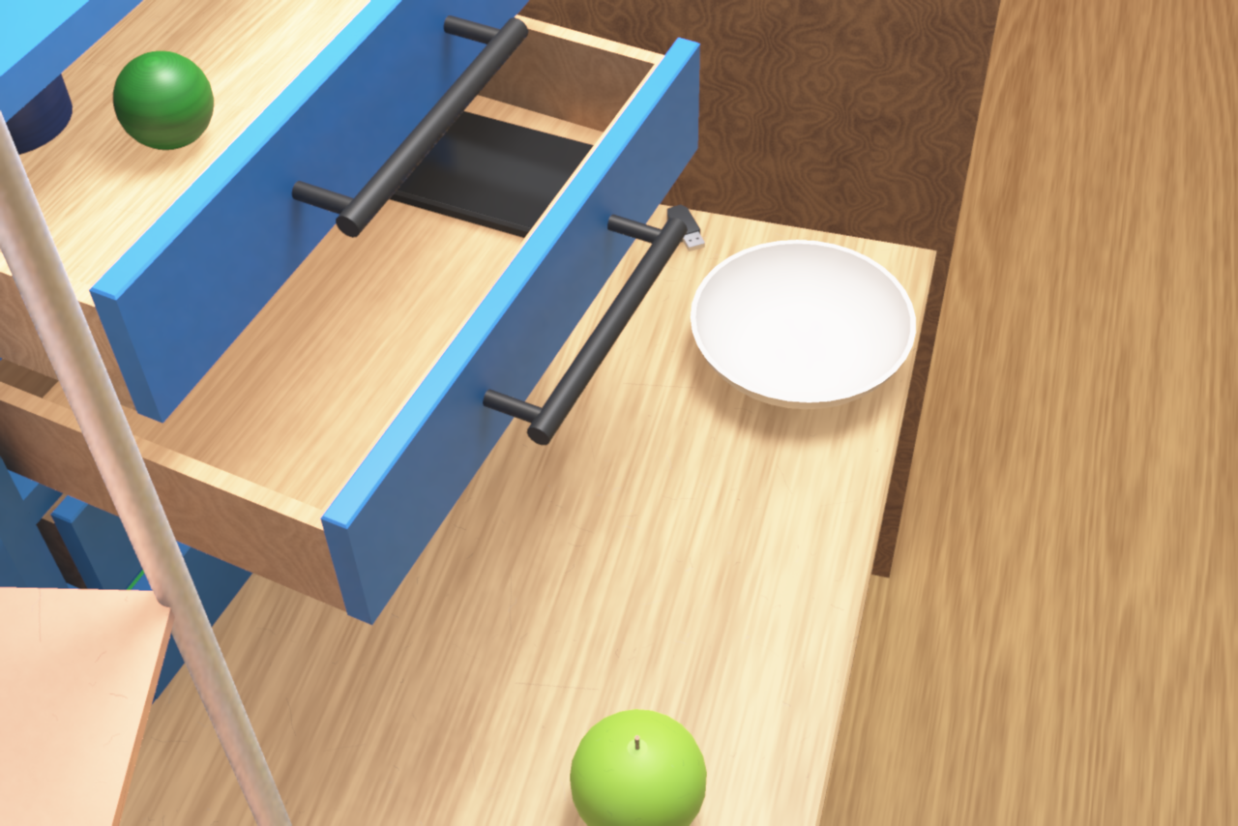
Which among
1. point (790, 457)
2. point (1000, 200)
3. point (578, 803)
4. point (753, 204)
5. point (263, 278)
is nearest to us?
point (263, 278)

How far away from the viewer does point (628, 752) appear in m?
0.750

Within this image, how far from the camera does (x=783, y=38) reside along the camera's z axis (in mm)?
1308

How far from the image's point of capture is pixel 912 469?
6.369 feet

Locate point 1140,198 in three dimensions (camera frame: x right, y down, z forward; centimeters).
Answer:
(75.2, -30.9, 225.2)

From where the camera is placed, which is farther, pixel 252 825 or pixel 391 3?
pixel 252 825

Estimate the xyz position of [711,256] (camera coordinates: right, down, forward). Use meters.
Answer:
(0.063, -0.106, 1.059)

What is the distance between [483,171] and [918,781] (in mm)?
1079

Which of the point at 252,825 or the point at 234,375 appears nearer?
the point at 234,375

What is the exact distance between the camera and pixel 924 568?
1845mm

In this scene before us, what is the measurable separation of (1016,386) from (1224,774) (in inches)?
22.37

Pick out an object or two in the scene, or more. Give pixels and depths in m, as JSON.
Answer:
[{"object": "bowl", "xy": [803, 323], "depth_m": 1.012}, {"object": "USB stick", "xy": [693, 228], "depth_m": 1.067}]

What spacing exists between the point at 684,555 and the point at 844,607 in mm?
96

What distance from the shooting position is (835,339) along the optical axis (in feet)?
3.286

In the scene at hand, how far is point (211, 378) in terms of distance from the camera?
0.728m

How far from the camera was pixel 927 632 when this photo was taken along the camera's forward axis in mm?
1788

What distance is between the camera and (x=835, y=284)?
1.018 metres

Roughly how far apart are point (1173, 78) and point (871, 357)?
5.497 feet
